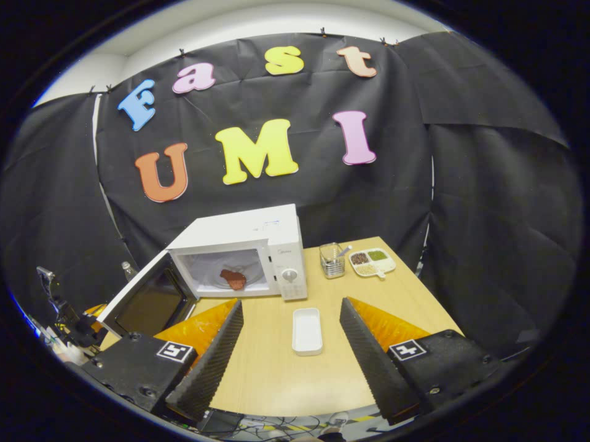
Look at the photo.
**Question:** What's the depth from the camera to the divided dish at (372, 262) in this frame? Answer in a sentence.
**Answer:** The divided dish at (372, 262) appears at a camera distance of 697 mm.

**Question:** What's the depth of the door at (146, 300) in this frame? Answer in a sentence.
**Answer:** The door at (146, 300) appears at a camera distance of 363 mm.

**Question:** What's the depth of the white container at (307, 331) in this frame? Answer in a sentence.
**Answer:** The white container at (307, 331) appears at a camera distance of 426 mm.

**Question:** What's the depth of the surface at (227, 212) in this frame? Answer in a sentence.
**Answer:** The surface at (227, 212) appears at a camera distance of 932 mm.

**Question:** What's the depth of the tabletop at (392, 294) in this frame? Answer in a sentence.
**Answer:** The tabletop at (392, 294) appears at a camera distance of 525 mm.

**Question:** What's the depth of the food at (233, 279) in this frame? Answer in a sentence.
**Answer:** The food at (233, 279) appears at a camera distance of 645 mm.

